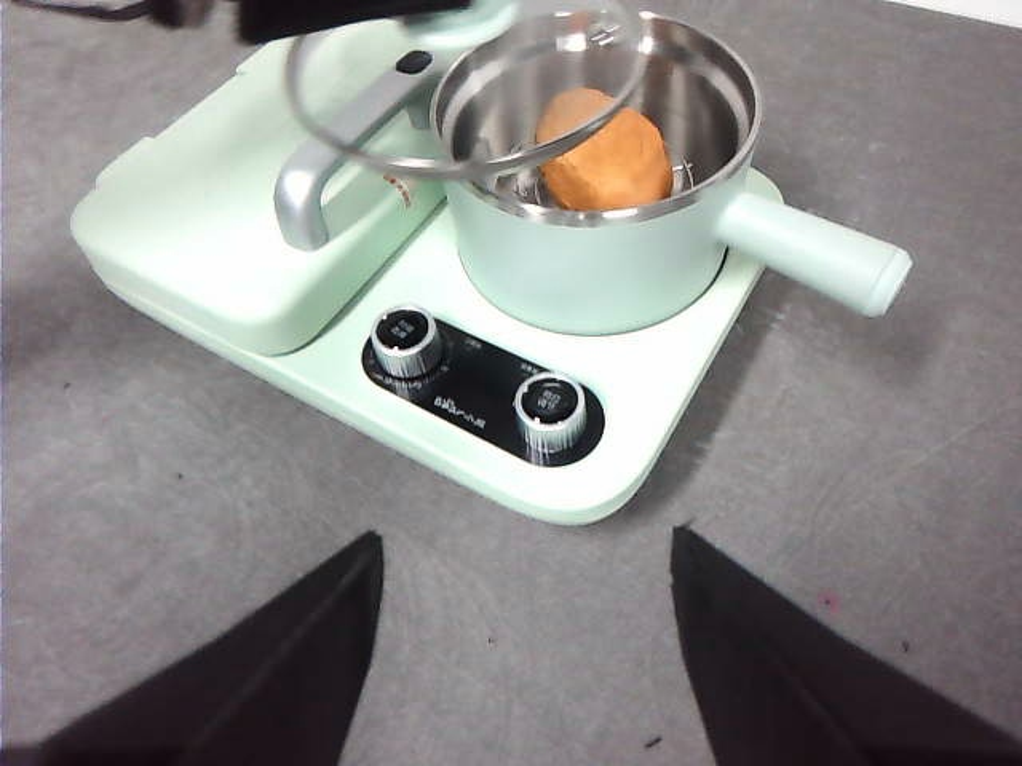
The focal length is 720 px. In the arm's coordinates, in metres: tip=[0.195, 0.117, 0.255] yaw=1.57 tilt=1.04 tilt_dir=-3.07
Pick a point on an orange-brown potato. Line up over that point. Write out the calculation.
Orange-brown potato: at (604, 149)
Where the gripper would land: below the picture
Offset right in the picture ≈ 0.025 m
Offset up in the picture ≈ 0.239 m
Picture right, in the arm's axes = (cos(yaw), sin(yaw)) = (cos(1.57), sin(1.57)) = (0.001, 1.000)
Picture up, in the arm's axes = (-sin(yaw), cos(yaw)) = (-1.000, 0.001)
Move = offset right × picture right + offset up × picture up = 0.025 × (0.001, 1.000) + 0.239 × (-1.000, 0.001) = (-0.239, 0.025) m
New position = tip + move = (0.195, 0.117) + (-0.239, 0.025) = (-0.044, 0.142) m
Distance to move = √((-0.239)² + 0.025²) = 0.240 m
Already lined up (within 0.02 m)? 0.240 ≥ 0.02, so no
